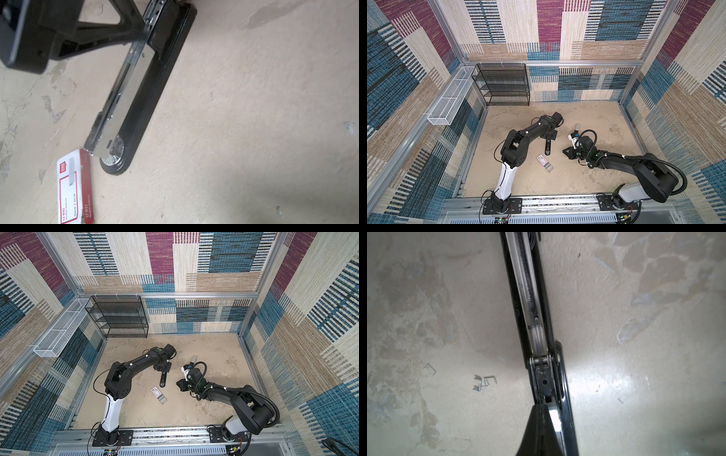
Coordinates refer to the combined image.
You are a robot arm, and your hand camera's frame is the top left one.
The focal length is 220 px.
**Question:** What's the camera's distance to the spot at pixel <155, 216>, in centimeters? Just the number.
**Answer:** 15.6

**Question:** Any idea how far the spot at pixel <342, 82> is from the spot at pixel <1, 172>, in centimeters? Just the number.
**Answer:** 41.5

**Question:** how far away is the spot at pixel <101, 189> from the camera in this shot
In centimeters, please. Just the number.
**Answer:** 19.0

**Question:** Compared with the spot at pixel <342, 82>, is the spot at pixel <190, 50> closer to the camera? Reply YES or NO.
**Answer:** NO

**Question:** How far into the scene is the spot at pixel <273, 149>, counting from the camera, in centimeters? Just the number.
**Answer:** 13.4

**Question:** Quick sanity check: the spot at pixel <177, 148> more than 8 cm out from the camera? Reply YES or NO.
**Answer:** YES

**Question:** From where this photo was taken, how far away is the spot at pixel <1, 172>, in centimeters? Just the number.
**Answer:** 30.1

